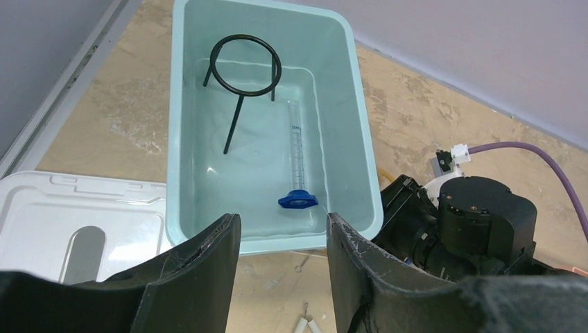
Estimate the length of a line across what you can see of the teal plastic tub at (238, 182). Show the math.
Physical size ≈ 21.2 cm
Opposite edges: (169, 124), (369, 130)
Apparent size = sqrt((369 - 169)^2 + (130 - 124)^2) = 200 px
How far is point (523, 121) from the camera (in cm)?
64.9
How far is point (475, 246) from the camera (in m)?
0.257
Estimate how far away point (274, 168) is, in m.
0.445
